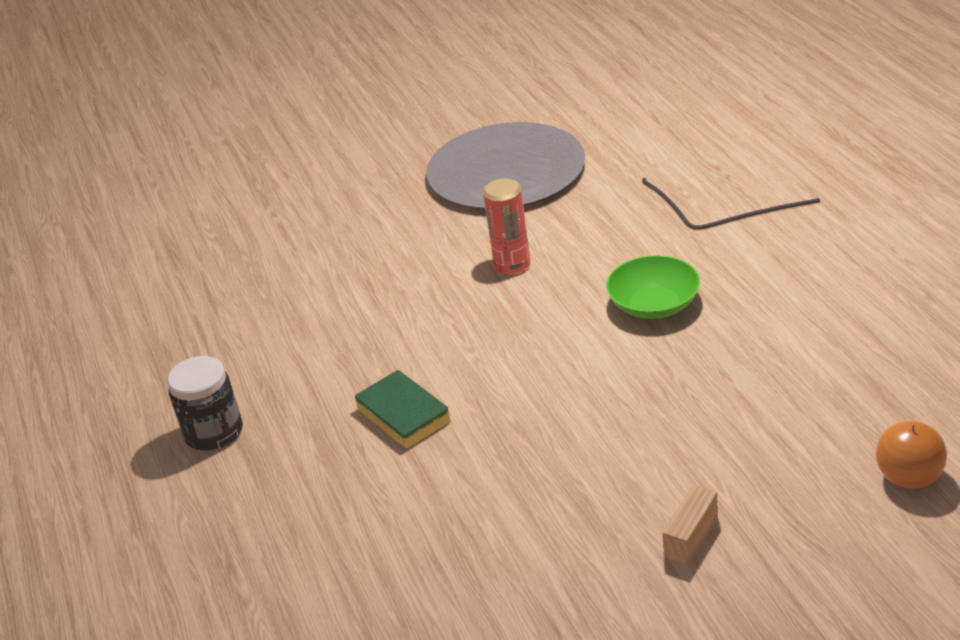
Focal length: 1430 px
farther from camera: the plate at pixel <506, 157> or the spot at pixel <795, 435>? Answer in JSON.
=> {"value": "plate at pixel <506, 157>"}
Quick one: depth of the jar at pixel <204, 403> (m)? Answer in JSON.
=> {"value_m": 1.76}
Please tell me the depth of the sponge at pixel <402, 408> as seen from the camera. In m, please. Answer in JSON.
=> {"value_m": 1.79}
